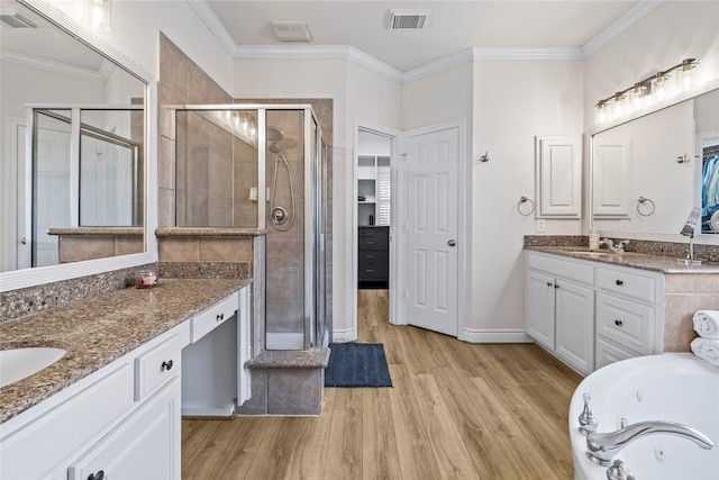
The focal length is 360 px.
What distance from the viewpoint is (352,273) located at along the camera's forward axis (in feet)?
10.7

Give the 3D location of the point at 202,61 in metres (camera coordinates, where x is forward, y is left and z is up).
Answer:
(2.59, 1.14, 1.30)

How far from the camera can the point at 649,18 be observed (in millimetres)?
2480

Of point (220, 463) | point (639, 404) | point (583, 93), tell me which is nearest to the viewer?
point (639, 404)

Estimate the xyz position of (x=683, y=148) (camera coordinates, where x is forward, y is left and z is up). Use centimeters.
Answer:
(217, -198, 55)

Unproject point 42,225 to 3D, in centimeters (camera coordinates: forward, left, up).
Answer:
(125, 112, 5)

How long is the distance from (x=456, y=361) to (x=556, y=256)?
1.10m

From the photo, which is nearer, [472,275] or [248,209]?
[248,209]

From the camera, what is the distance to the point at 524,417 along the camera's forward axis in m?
1.98

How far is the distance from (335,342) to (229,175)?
1739mm

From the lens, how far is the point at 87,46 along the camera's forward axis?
1.46 m

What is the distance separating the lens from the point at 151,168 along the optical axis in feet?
6.30

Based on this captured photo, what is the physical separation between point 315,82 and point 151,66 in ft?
5.16

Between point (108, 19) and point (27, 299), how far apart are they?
1.22 m

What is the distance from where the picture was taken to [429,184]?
352 cm

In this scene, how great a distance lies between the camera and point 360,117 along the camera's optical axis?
3.37m

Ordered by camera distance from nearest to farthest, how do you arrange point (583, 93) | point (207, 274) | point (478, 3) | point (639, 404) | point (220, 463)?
point (639, 404)
point (220, 463)
point (207, 274)
point (478, 3)
point (583, 93)

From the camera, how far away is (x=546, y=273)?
280 centimetres

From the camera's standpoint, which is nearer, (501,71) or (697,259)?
(697,259)

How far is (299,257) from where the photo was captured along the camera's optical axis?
2.26 m

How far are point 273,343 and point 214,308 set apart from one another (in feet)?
2.61

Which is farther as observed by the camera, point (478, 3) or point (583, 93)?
point (583, 93)

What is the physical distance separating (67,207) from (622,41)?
3.71 meters
